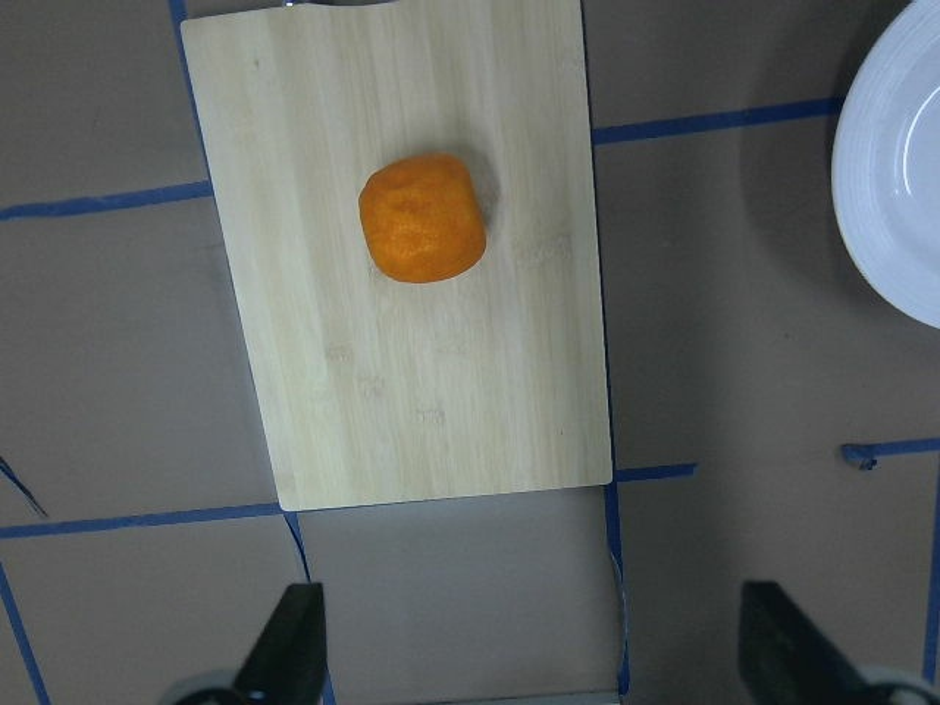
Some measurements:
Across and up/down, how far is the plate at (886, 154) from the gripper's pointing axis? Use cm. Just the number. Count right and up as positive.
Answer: [23.3, 14.9]
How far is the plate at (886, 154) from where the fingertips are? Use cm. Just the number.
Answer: 38.5
